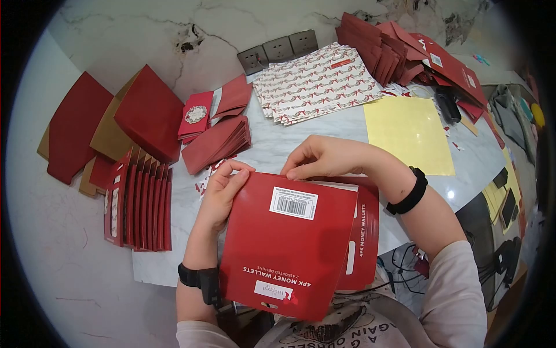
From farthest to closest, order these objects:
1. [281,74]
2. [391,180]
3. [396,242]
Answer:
1. [281,74]
2. [396,242]
3. [391,180]

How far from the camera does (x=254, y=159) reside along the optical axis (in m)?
0.387

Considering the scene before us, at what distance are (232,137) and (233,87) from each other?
24.9 centimetres

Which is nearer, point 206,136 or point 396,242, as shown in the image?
point 396,242

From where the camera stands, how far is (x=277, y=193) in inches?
11.03

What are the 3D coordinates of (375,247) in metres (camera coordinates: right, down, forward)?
(0.164, 0.128, 0.246)

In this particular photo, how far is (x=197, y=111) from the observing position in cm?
47.9

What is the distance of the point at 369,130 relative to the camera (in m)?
0.335

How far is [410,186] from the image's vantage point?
0.637ft

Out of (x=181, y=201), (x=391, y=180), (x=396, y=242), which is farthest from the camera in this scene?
(x=181, y=201)

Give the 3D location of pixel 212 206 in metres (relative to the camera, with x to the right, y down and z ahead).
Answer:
(-0.105, 0.057, 0.271)

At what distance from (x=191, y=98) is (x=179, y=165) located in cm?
23.2

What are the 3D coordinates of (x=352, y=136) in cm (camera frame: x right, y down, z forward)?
(15.5, -7.2, 34.0)

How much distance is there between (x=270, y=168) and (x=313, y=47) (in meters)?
0.434

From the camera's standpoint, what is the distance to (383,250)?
23.9 cm

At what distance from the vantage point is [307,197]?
26.9 centimetres

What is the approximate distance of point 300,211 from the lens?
0.269 metres

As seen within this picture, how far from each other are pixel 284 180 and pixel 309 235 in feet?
0.312

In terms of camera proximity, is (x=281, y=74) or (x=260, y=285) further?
(x=281, y=74)

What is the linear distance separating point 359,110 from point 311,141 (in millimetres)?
200

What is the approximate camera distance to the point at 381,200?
0.898 ft

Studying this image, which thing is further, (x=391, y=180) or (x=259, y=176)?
(x=259, y=176)

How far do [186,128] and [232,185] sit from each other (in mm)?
299
